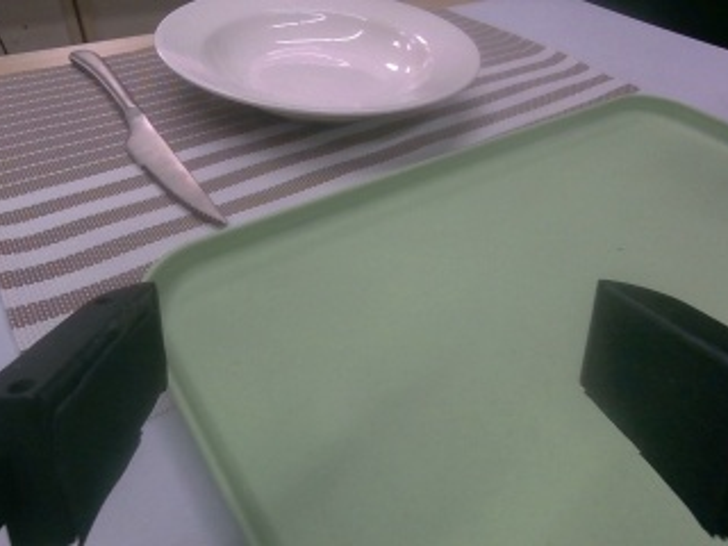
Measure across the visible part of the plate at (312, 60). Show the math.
Physical size ≈ 19.4 cm
Edges: (164, 60), (478, 60)
Size in pixels = 478 - 164 = 314 px
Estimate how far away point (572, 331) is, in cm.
20.2
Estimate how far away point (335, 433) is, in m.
0.163
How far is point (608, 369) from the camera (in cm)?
8.6
